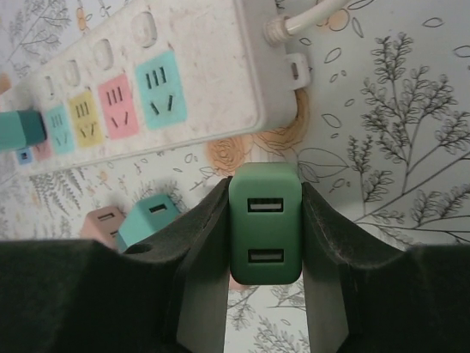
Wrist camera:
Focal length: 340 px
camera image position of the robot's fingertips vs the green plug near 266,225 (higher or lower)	higher
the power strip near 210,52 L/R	left
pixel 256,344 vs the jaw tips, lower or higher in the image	lower
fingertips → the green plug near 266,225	3.0 centimeters
